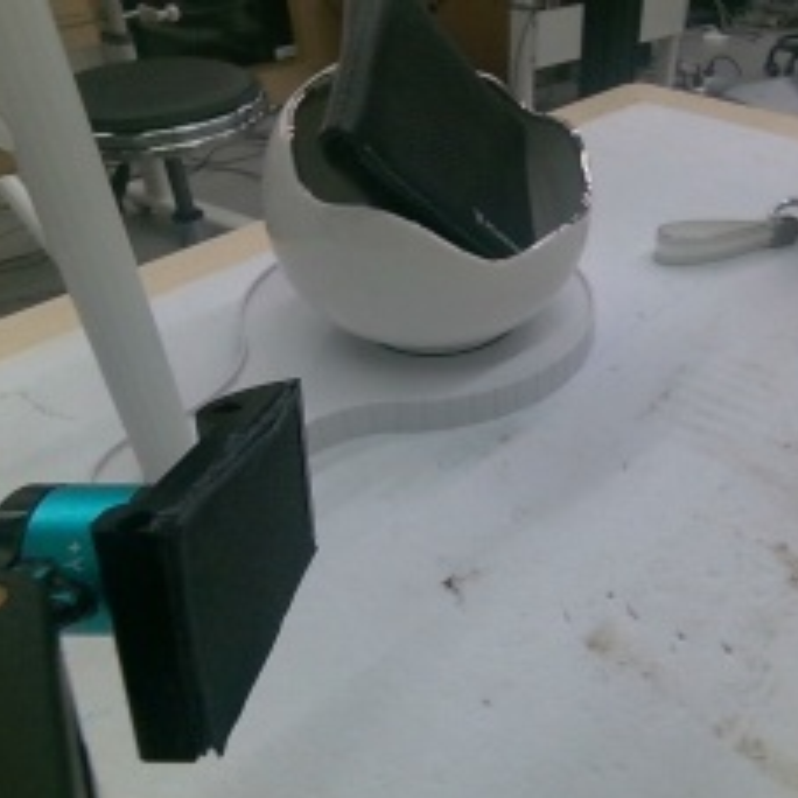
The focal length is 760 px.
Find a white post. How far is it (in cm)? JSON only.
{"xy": [8, 33], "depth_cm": 17.8}
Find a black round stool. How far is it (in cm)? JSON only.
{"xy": [166, 103], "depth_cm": 104.5}
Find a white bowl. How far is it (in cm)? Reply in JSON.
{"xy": [428, 299], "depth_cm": 28.5}
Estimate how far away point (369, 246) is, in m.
0.270
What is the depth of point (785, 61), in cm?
300.9
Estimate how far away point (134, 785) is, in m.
0.198
